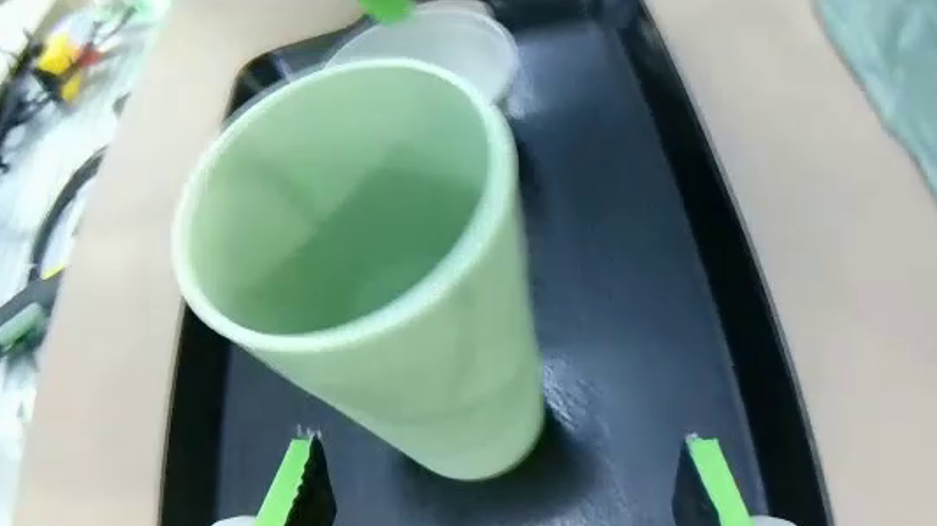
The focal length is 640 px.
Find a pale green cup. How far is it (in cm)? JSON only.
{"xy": [348, 240], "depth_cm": 21.2}
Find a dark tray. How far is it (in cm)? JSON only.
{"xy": [660, 342], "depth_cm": 28.5}
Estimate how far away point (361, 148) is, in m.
0.189
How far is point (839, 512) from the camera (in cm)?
23.0
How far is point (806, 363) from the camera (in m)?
0.268
